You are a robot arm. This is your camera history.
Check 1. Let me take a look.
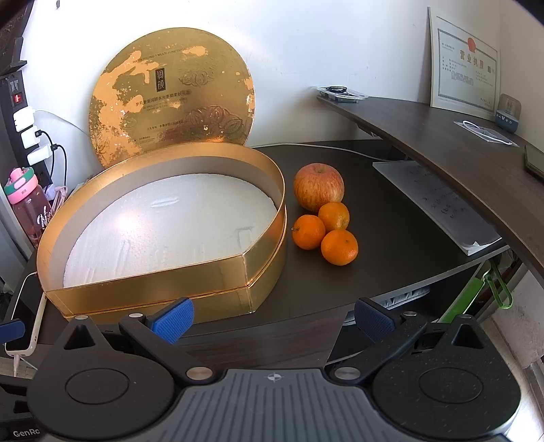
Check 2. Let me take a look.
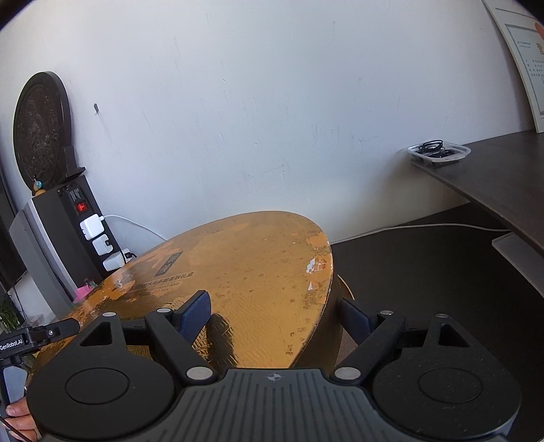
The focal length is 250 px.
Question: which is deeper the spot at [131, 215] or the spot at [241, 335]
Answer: spot at [131, 215]

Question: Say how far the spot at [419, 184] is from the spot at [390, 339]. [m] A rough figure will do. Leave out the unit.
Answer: 0.45

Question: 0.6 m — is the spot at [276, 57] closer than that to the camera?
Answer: yep

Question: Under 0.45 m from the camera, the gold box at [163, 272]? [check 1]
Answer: yep

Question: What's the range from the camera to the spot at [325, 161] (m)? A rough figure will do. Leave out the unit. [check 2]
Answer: 0.44

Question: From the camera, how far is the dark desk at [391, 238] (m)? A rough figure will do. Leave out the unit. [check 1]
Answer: 0.34

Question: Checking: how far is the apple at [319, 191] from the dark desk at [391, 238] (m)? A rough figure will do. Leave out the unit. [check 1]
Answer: 0.12

